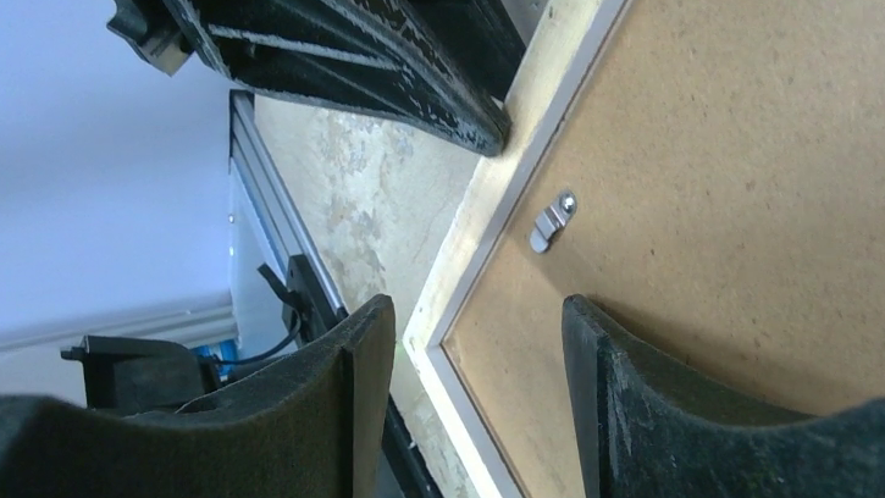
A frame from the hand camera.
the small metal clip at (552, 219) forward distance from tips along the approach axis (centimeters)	2.2
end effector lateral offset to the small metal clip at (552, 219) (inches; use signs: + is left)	-0.8
